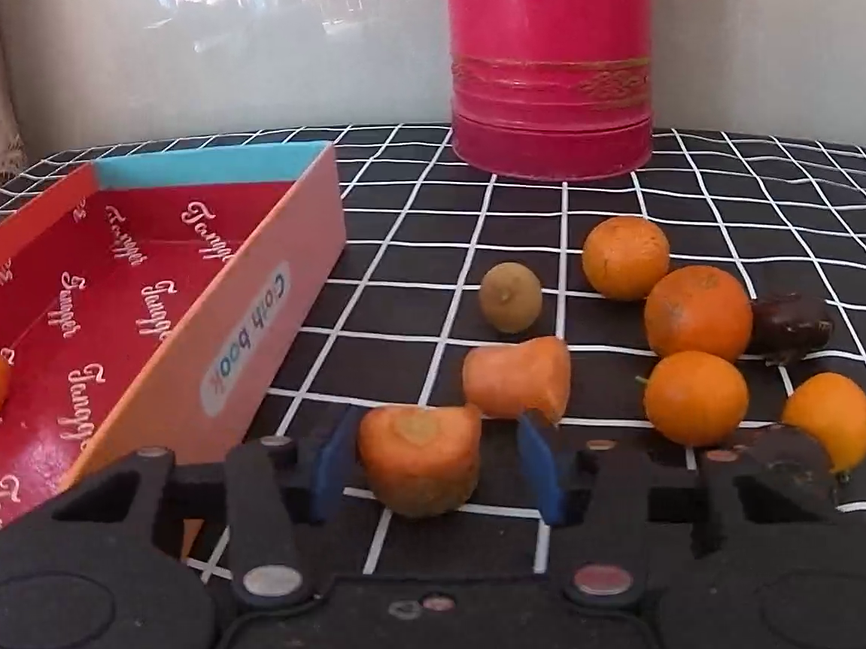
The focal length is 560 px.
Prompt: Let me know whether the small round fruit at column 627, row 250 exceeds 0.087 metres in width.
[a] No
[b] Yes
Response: [a] No

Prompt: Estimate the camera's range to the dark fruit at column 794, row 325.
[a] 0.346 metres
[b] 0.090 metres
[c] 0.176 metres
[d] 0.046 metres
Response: [c] 0.176 metres

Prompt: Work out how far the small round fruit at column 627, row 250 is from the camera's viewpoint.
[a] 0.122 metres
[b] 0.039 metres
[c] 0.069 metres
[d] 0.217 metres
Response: [d] 0.217 metres

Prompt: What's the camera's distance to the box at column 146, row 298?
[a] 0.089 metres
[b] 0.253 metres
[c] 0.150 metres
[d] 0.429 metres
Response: [b] 0.253 metres

